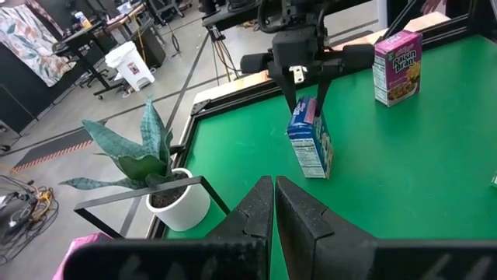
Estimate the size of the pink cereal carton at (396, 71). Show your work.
Physical size: about 13.1 cm
Edge pixels: (395, 103), (398, 32)
Size in pixels = sqrt((398 - 395)^2 + (103 - 32)^2) = 71 px
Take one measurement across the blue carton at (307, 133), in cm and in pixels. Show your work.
Physical size: about 13.7 cm
Edge pixels: (298, 101), (321, 177)
Size in pixels = sqrt((321 - 298)^2 + (177 - 101)^2) = 79 px
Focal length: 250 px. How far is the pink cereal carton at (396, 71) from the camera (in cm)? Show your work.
Distance from the camera = focal length * physical size / size in pixels = 250 * 13.1 / 71 = 46.1 cm
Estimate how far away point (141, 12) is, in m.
4.77
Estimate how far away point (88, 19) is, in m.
3.82
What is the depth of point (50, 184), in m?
2.65
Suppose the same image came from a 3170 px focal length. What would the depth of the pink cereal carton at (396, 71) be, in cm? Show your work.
Distance from the camera = focal length * physical size / size in pixels = 3170 * 13.1 / 71 = 584.9 cm
